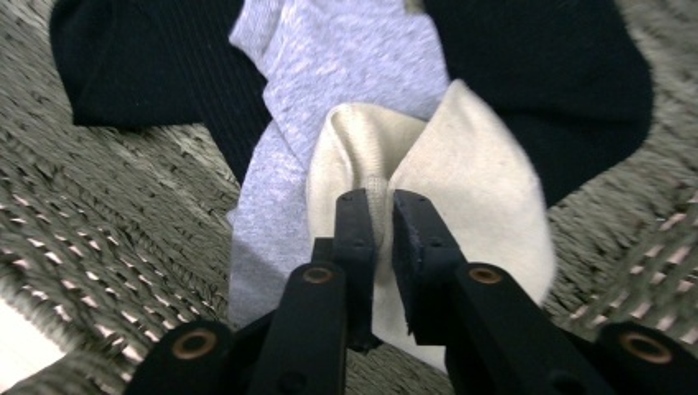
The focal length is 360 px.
distance camera the spot at x=125, y=250
I need it in inches. No need to be exact. Don't use digits.
Six inches
Is the camera closer to the spot at x=150, y=191 than to the spot at x=144, y=351? Answer yes or no.
No
Report the depth value at the spot at x=675, y=148. I need it in inches. No need to be exact. Don't use digits.
Six inches
what's the real distance the spot at x=125, y=250 to the spot at x=344, y=91
I need it in inches. No need to be exact. Don't use digits.
Five inches
depth of the spot at x=598, y=142
I need it in inches. No need to be exact. Don't use digits.
Six inches
